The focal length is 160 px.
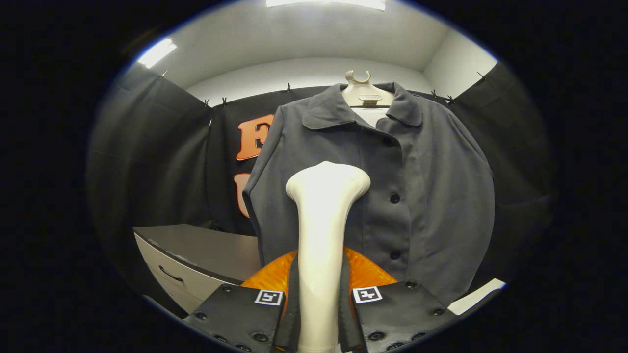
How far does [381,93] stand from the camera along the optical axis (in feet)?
0.891

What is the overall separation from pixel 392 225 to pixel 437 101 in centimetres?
132.2

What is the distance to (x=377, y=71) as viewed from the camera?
1468mm

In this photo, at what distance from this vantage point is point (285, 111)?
286 millimetres

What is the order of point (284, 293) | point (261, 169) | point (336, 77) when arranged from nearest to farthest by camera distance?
point (284, 293) < point (261, 169) < point (336, 77)

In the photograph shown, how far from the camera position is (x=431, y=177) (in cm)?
20.7

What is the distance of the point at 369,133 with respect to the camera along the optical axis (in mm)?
229

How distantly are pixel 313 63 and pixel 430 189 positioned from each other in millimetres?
2164

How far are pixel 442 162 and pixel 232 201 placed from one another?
3.533 feet

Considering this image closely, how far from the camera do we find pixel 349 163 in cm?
22.7

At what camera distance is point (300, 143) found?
250mm

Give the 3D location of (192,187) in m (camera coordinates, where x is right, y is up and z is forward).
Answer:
(-0.801, -0.030, 0.805)

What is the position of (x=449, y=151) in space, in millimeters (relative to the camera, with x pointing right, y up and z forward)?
(234, 63, 208)

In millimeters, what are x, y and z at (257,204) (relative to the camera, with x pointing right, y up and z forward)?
(-84, -34, 211)

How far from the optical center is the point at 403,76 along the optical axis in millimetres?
1448

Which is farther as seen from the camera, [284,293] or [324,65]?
[324,65]

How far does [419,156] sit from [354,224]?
15.8 cm

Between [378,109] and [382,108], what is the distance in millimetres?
11

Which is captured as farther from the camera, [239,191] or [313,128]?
[239,191]

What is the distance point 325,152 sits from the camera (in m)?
0.238

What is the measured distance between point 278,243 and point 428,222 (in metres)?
0.219

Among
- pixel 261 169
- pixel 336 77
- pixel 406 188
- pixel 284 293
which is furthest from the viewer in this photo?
pixel 336 77
